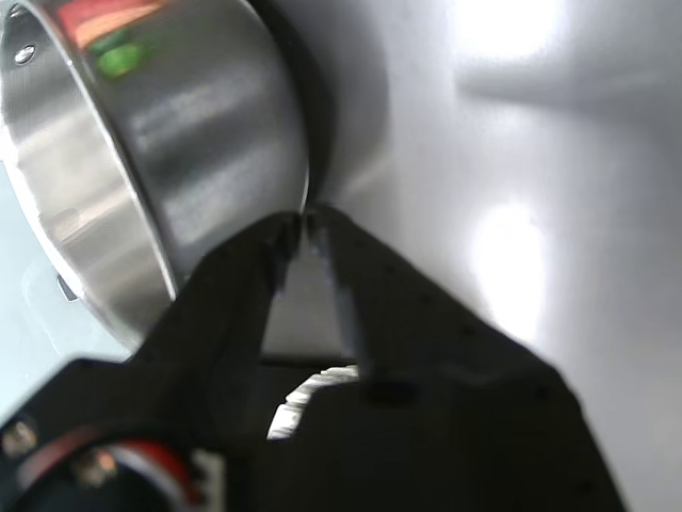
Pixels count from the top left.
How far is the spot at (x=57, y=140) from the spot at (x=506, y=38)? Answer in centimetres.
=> I'd say 28.3 centimetres.
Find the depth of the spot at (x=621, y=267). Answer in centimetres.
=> About 14.8 centimetres.
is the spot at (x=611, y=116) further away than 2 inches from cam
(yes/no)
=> yes
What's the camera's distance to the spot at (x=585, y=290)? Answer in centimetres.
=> 16.4 centimetres, roughly.
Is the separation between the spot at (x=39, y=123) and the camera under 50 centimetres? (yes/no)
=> yes
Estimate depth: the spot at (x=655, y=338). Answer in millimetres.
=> Roughly 149 millimetres.
